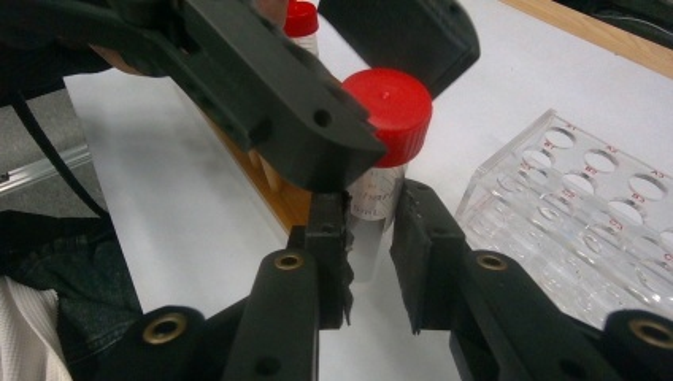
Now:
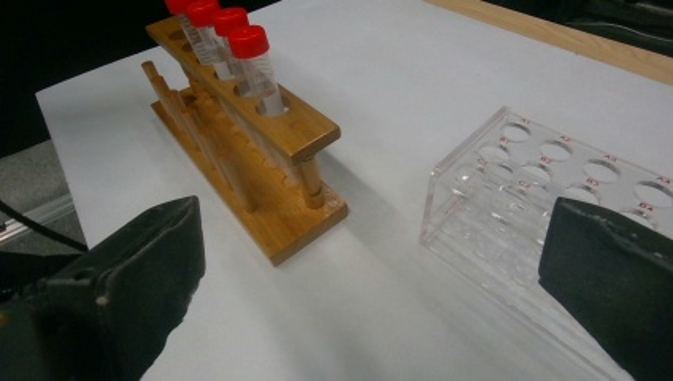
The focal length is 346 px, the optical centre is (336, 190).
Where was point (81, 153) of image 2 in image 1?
[101, 115]
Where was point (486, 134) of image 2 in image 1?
[530, 137]
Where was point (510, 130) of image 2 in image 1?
[554, 135]
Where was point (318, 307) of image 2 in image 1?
hidden
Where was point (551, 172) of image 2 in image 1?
[595, 183]
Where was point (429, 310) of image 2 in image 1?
hidden
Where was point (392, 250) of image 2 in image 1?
hidden
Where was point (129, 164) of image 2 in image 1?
[150, 131]
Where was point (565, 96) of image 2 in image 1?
[601, 98]
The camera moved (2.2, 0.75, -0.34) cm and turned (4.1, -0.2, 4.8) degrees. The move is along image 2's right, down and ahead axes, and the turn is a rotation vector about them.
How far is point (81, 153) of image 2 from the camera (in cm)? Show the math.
Match in image 1: (101, 115)
Lens distortion: small
With the camera's turn undone = (101, 115) rotated by (-4.1, 0.2, -4.8) degrees = (101, 160)
Disparity in x = 101 - 81 = 20 px
Pixels from centre = 101 - 336 = -235 px
Depth = (focal length * move right - pixels from centre * move ahead) / disparity = (346 * 2.2 - (-235) * (-0.34)) / 20 = (761.2 - 79.9) / 20 = 681.3 / 20 = 34.1 cm
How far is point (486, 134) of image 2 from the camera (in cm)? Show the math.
Match in image 1: (530, 137)
Lens distortion: small
With the camera's turn undone = (530, 137) rotated by (-4.1, 0.2, -4.8) degrees = (526, 146)
Disparity in x = 526 - 486 = 40 px
Pixels from centre = 526 - 336 = 190 px
Depth = (focal length * move right - pixels from centre * move ahead) / disparity = (346 * 2.2 - 190 * (-0.34)) / 40 = (761.2 - (-64.6)) / 40 = 825.8 / 40 = 20.6 cm
